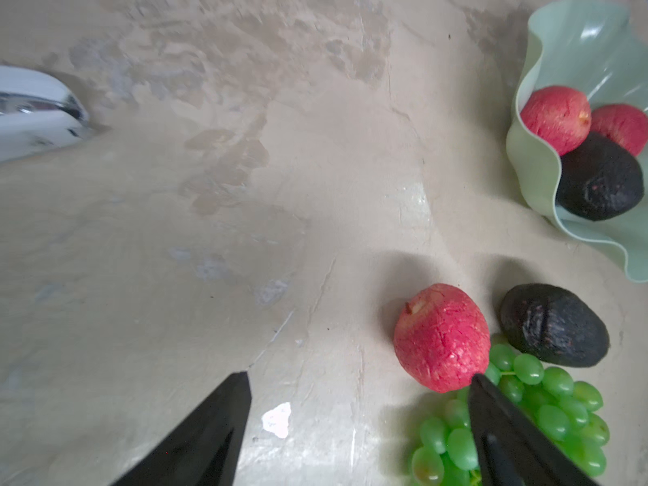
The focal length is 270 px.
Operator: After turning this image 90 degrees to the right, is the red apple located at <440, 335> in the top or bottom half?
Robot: bottom
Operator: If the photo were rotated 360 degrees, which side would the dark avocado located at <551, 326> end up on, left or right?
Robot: right
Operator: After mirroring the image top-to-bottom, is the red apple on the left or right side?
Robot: right
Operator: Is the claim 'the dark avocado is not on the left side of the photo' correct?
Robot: yes
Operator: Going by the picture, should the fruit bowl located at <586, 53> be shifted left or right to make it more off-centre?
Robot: right
